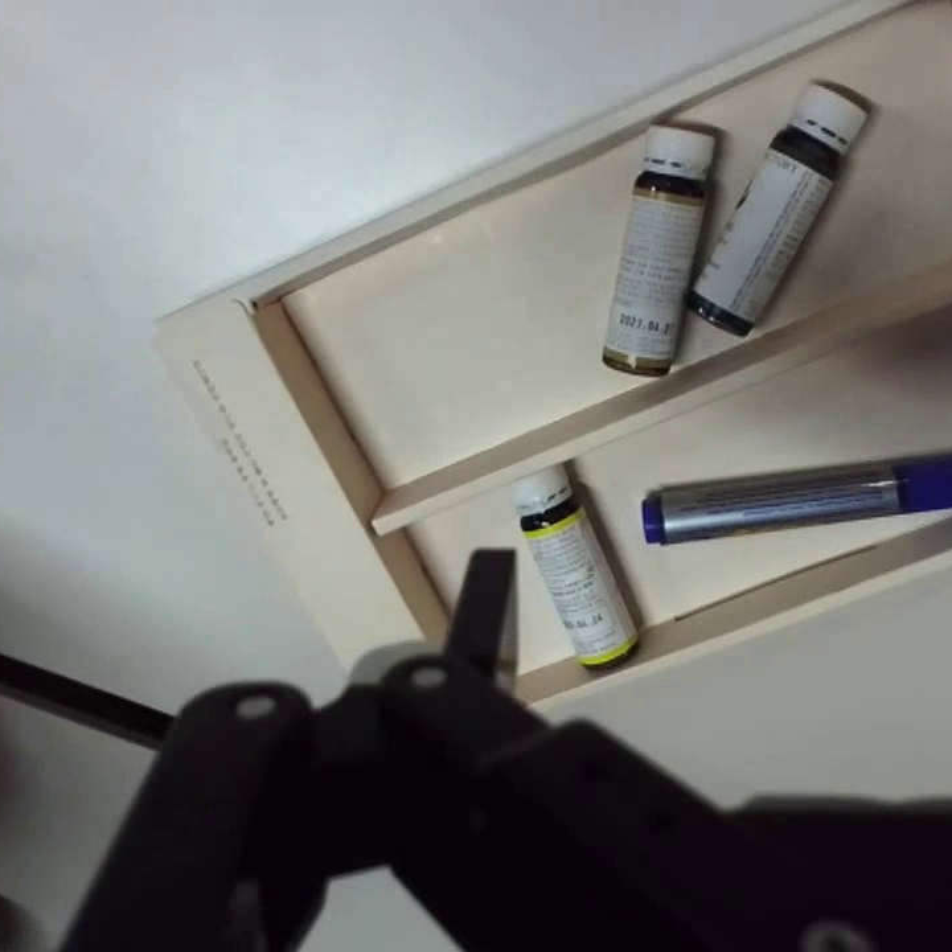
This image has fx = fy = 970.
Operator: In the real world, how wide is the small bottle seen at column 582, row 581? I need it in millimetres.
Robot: Probably around 24 mm.
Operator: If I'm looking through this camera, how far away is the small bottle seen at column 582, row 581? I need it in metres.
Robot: Estimated at 0.344 m.
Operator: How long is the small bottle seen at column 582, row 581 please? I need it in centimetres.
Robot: It comes to about 7.4 cm.
